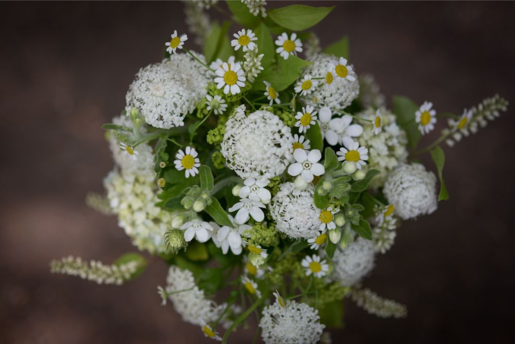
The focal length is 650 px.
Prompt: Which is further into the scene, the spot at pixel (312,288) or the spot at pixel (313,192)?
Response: the spot at pixel (312,288)

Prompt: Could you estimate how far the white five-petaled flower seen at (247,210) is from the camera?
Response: 391 mm

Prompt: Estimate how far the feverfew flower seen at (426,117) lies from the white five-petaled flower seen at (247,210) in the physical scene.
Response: 144 mm

